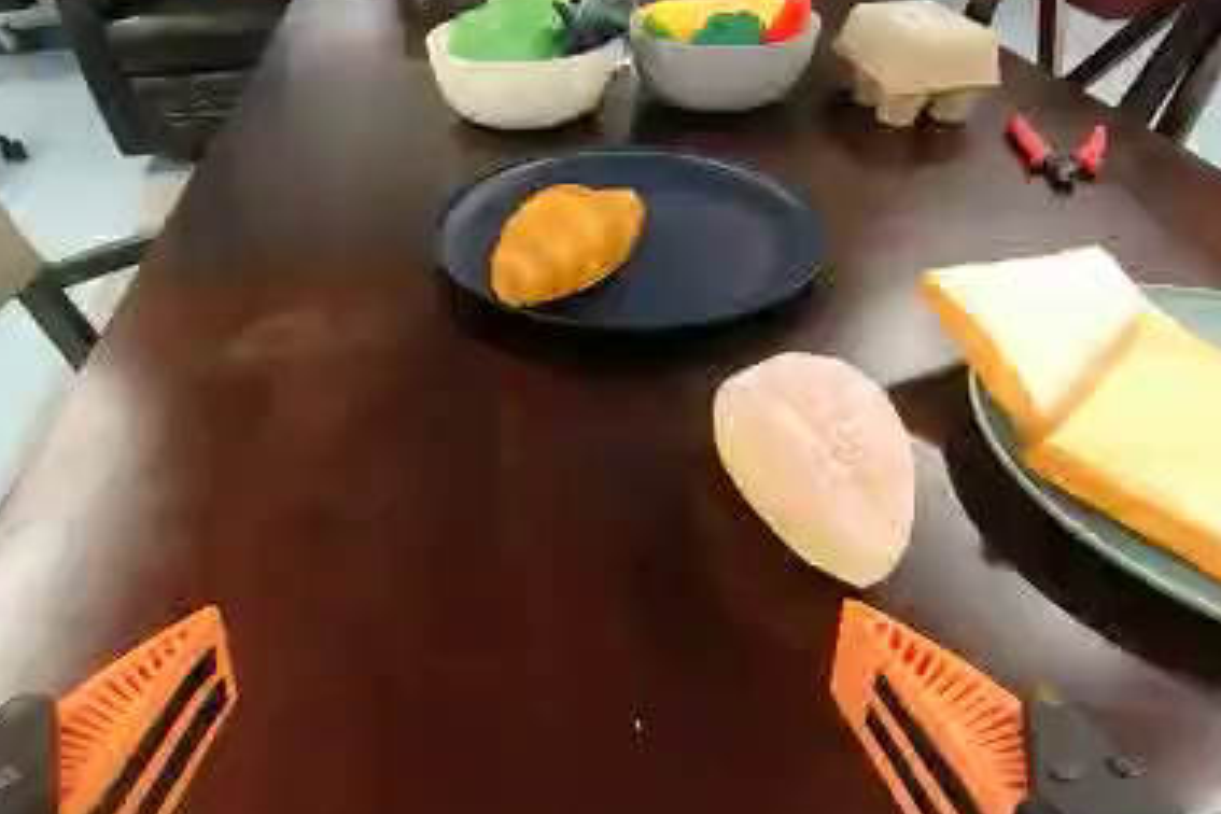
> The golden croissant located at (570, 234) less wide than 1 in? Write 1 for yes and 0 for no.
0
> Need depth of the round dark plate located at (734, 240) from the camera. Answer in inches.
That's 20.3 in.
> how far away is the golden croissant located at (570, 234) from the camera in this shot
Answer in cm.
Estimated at 43.9 cm.
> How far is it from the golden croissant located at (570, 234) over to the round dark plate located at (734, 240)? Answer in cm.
Estimated: 13.8 cm.
